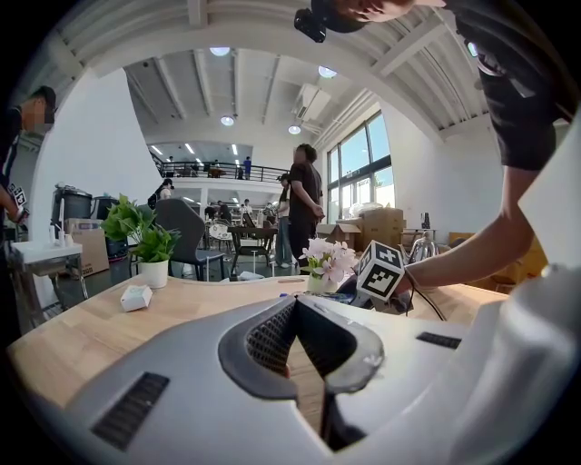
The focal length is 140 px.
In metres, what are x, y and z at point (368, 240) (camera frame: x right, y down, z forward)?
(1.389, 0.195, 2.348)

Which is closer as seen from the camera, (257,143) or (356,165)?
(356,165)

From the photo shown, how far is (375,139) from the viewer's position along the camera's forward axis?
3467mm

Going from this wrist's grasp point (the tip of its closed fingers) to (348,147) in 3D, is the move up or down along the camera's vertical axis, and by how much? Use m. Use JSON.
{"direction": "up", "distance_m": 3.323}

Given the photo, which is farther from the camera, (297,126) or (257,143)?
(257,143)

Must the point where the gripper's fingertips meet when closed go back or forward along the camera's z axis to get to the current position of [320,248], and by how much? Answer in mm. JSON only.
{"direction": "forward", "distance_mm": 290}

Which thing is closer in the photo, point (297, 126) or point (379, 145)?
point (379, 145)

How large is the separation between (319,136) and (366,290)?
271.08 inches

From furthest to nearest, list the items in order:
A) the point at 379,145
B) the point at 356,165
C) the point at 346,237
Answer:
the point at 356,165, the point at 379,145, the point at 346,237

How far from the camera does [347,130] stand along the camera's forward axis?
14.163 feet

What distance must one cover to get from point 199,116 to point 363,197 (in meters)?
7.965

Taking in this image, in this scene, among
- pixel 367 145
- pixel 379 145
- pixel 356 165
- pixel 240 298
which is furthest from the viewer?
pixel 356 165

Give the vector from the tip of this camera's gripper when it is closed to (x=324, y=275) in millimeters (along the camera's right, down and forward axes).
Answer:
(79, 73, 250)

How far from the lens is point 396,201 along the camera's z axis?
2.708 m

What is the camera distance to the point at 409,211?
93.97 inches

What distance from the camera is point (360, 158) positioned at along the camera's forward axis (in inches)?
164.44

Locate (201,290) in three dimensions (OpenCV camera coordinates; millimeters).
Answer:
(-321, 212, 406)

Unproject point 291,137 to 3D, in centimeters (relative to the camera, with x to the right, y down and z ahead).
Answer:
(-5.2, -470.1, 623.7)

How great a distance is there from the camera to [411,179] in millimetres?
2296

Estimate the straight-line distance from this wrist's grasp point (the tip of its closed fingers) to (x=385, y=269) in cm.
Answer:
17.1

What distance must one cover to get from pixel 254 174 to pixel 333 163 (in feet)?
12.227

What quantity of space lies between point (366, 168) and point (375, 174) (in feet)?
1.386

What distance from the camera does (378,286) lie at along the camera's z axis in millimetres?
206

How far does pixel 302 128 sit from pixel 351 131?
2723mm

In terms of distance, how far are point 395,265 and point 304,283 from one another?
1.339 ft

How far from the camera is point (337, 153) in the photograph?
543.0 centimetres

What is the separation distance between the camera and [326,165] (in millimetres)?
6025
